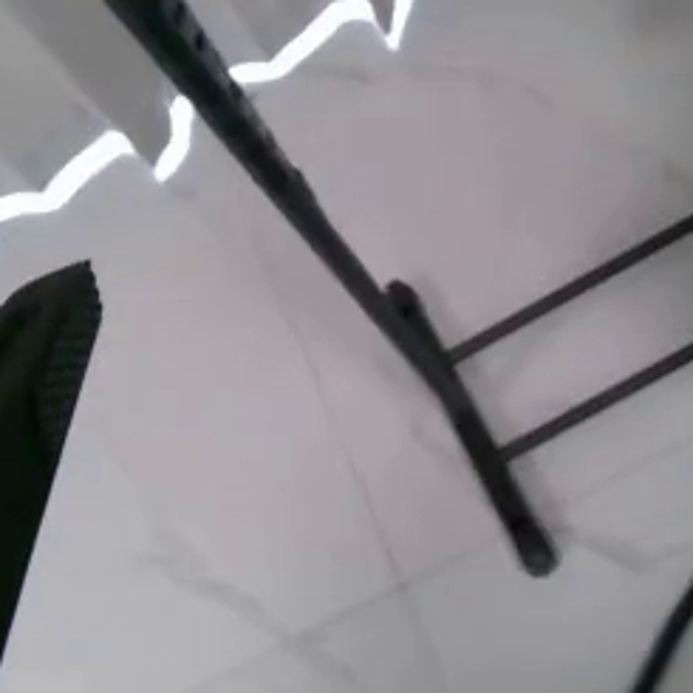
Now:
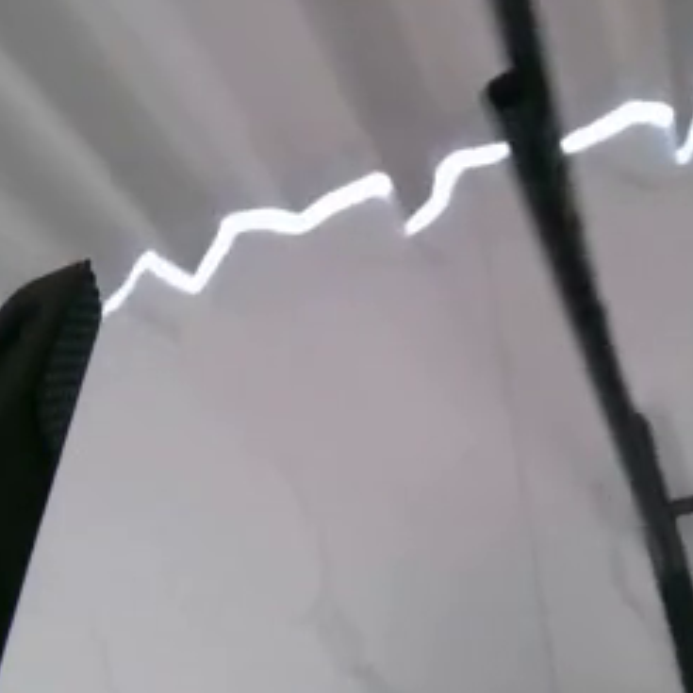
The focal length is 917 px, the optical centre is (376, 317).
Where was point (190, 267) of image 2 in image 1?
out of view
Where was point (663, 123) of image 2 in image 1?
[367, 16]
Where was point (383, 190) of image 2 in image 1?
[126, 147]
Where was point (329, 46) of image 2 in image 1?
[18, 9]
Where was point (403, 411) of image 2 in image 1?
[193, 345]
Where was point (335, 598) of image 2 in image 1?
[172, 533]
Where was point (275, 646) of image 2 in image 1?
[128, 595]
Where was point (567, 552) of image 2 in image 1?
[371, 426]
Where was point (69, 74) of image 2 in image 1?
out of view
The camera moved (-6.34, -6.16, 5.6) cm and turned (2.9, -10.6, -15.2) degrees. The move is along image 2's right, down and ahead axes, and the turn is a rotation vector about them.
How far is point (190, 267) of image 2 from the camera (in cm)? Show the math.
In image 1: out of view, so can't triangulate
Depth ≈ 146.8 cm
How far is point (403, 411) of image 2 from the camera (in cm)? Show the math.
In image 1: (193, 345)
Lens distortion: small
With the camera's turn undone = (193, 345) rotated by (-2.9, 10.6, 15.2) degrees = (356, 364)
Shift in x = 356 - 403 = -47 px
Pixels from centre = 356 - 376 = -20 px
Depth = (focal length * move right - pixels from centre * move ahead) / shift = (917 * (-6.34) - (-20) * 5.6) / (-47) = (-5813.78 - (-112)) / (-47) = -5701.78 / (-47) = 121.3 cm
